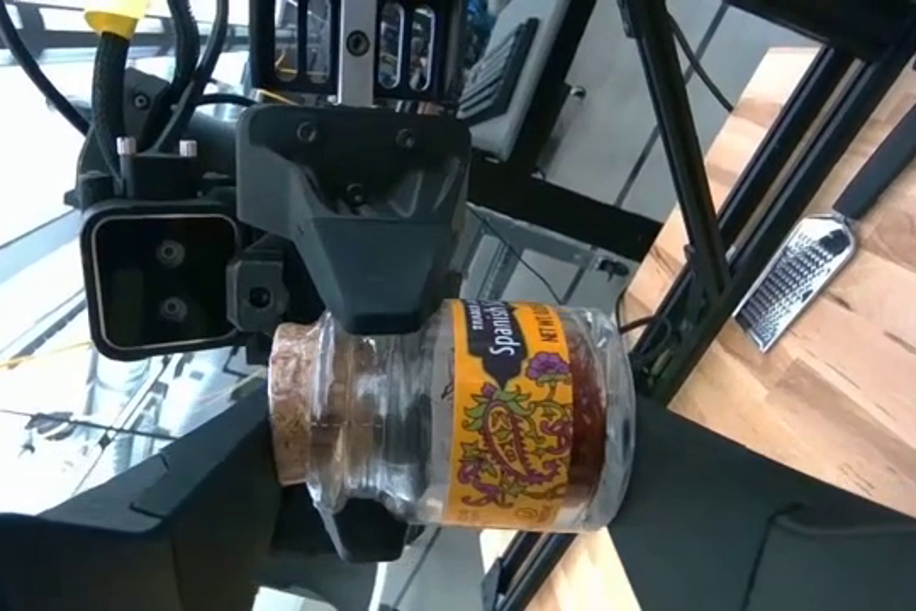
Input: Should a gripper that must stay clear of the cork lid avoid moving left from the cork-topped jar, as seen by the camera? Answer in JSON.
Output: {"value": "yes"}
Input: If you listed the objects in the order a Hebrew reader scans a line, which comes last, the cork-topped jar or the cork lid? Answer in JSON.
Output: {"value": "the cork lid"}
